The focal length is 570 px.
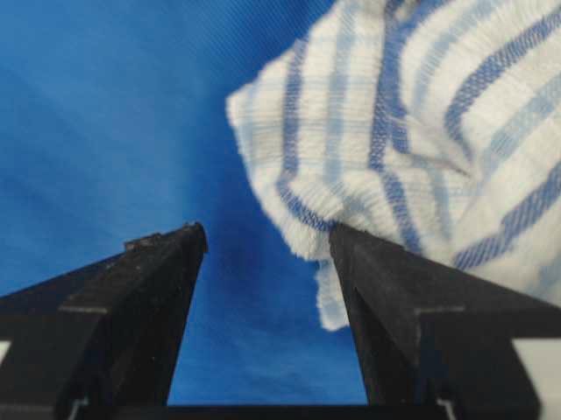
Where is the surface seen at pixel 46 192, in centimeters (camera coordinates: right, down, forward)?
(-7.6, -0.8, 18.8)

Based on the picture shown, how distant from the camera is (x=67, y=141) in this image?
0.188 meters

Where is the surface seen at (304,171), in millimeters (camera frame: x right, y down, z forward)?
(8, -13, 161)

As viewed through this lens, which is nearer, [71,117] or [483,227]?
[483,227]

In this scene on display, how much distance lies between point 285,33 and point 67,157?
0.081 meters

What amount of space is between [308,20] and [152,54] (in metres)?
0.054

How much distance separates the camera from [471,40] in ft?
0.390

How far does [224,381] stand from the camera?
0.186m

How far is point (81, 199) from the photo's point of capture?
0.187 meters

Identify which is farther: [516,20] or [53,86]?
[53,86]

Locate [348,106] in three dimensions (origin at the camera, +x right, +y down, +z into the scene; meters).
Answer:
(0.018, -0.028, 0.143)

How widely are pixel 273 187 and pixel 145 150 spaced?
0.047 metres

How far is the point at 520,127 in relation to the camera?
0.112 metres

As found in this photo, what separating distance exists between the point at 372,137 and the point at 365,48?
2.2 centimetres

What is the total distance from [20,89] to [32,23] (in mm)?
23

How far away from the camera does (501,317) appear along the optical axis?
0.270 feet

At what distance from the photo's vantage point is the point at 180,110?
0.187m

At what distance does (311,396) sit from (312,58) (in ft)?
0.352

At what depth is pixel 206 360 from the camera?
0.611ft

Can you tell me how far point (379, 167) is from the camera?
144mm

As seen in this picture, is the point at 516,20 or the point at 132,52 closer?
the point at 516,20
